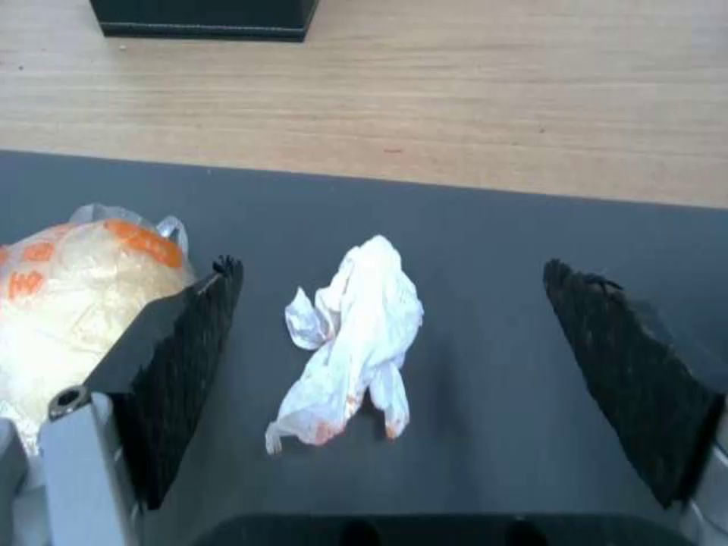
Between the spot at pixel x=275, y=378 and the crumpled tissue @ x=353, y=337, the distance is 4.7 centimeters.
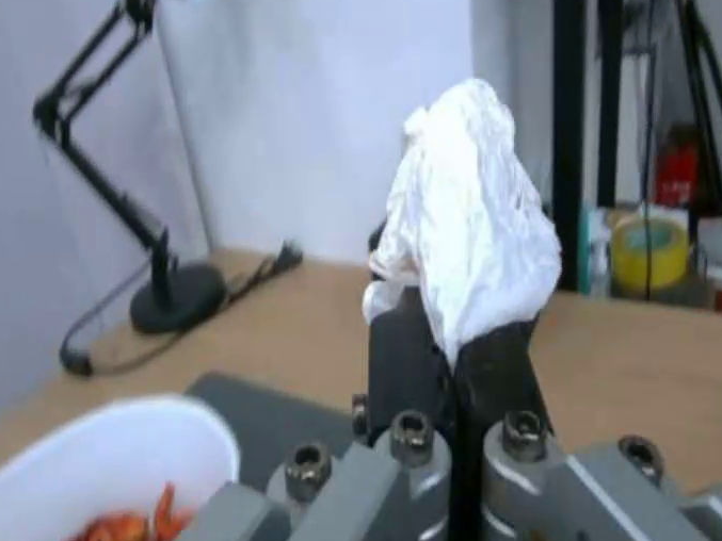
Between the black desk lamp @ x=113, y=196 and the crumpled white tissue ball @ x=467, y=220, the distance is 76.2 centimeters.
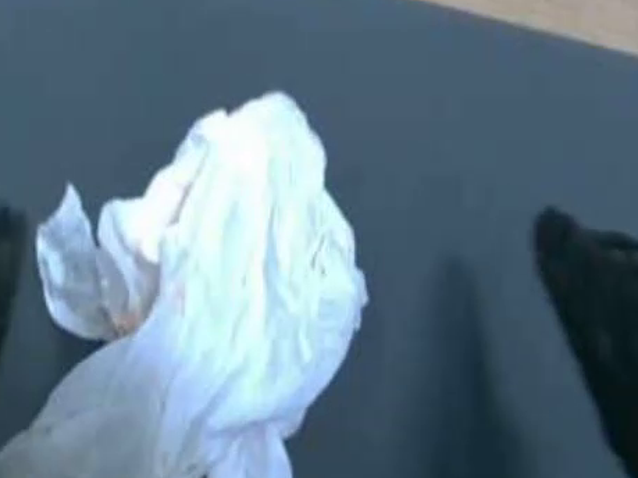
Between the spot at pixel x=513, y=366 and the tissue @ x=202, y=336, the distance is 7.0 centimeters.
